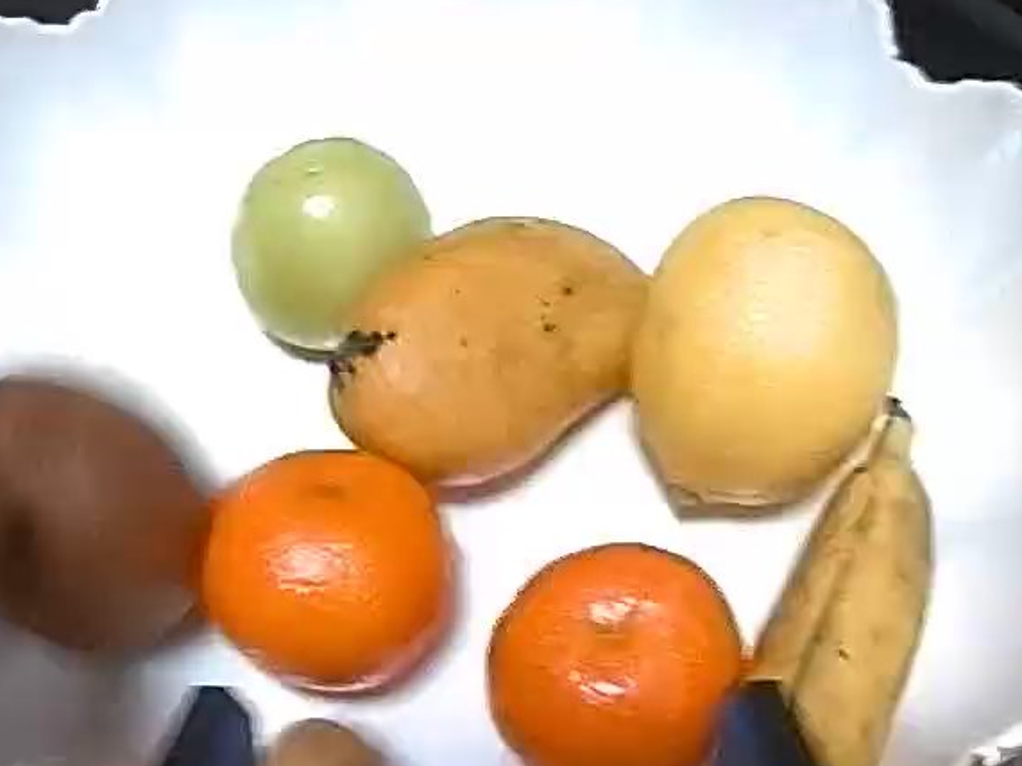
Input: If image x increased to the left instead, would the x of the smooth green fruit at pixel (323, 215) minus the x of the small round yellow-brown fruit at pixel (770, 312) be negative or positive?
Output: positive
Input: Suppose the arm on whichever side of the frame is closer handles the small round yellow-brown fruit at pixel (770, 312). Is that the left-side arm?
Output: no
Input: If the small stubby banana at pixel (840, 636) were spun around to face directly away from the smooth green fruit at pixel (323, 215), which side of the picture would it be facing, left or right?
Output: right
